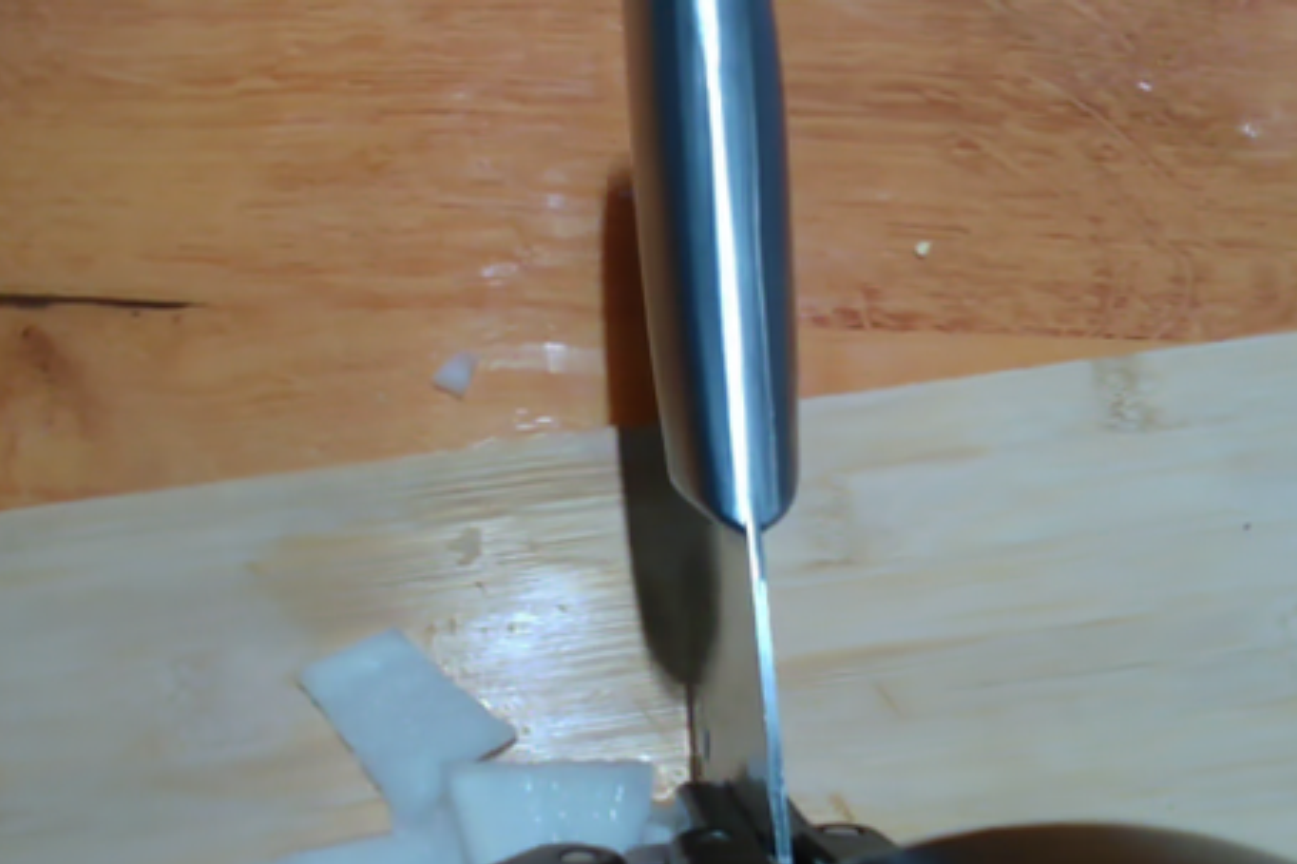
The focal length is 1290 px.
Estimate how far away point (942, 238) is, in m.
0.295
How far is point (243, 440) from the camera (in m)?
0.292
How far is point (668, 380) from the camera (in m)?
0.182
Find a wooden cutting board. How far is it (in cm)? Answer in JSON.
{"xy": [1093, 540], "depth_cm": 25.9}
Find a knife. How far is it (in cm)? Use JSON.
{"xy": [705, 84], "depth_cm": 17.6}
